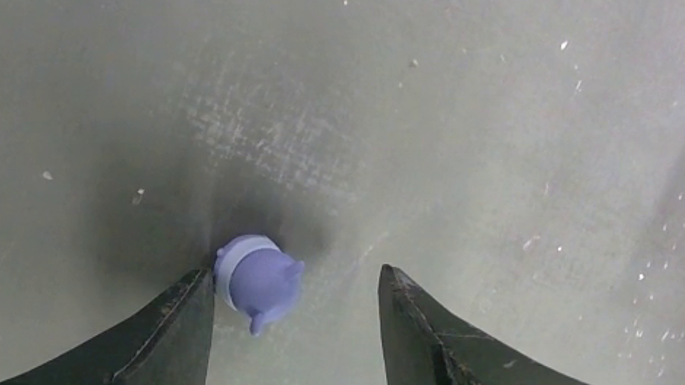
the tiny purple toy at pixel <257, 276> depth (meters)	0.139
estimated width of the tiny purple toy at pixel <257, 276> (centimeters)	1.9
